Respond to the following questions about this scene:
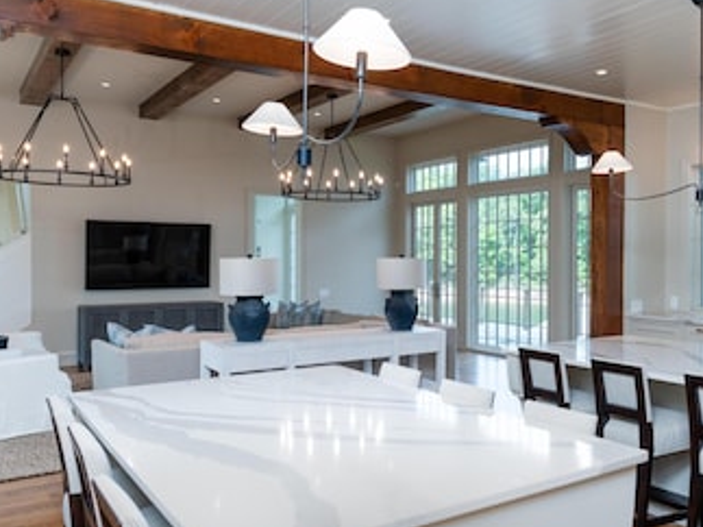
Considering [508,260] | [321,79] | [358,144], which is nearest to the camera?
[321,79]

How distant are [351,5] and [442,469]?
302cm

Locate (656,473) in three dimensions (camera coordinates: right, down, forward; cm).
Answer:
(164, 113, 340)

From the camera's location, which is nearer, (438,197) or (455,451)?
(455,451)

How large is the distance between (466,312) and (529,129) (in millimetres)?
2665

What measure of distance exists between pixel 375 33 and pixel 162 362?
3776 millimetres

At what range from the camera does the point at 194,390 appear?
9.30 ft

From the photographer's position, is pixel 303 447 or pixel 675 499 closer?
pixel 303 447

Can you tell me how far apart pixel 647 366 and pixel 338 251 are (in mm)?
7669

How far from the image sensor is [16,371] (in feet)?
18.2

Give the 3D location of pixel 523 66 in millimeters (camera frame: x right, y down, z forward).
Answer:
(1273, -1438, 4904)

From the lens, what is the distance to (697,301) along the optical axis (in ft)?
19.2

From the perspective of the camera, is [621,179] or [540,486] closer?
[540,486]

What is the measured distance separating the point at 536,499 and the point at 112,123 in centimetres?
855

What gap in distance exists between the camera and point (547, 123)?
5.56 meters

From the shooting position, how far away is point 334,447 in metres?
1.91

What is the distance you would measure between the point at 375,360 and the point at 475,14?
2.76 metres

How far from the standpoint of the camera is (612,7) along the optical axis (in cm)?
370

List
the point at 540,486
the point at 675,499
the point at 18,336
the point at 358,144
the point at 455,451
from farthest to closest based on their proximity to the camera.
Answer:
the point at 358,144, the point at 18,336, the point at 675,499, the point at 455,451, the point at 540,486

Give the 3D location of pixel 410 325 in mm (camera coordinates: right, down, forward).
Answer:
(476, 485, 5248)

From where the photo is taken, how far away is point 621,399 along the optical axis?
3.03 meters

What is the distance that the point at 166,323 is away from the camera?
355 inches

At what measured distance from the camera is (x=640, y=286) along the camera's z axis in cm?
585
